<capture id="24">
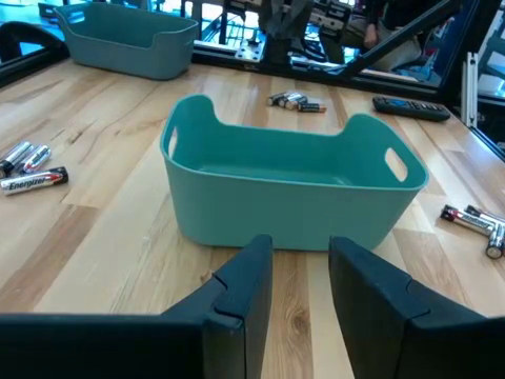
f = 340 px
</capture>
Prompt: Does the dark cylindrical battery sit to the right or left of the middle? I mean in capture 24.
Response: Left

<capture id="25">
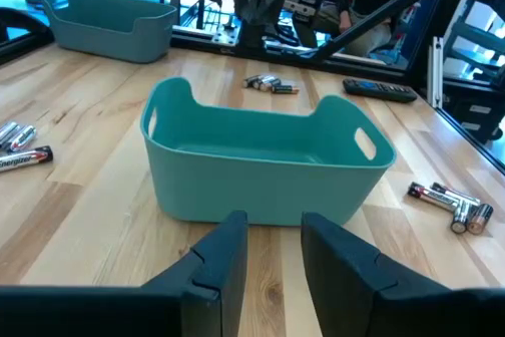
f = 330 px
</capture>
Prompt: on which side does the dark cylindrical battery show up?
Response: Left

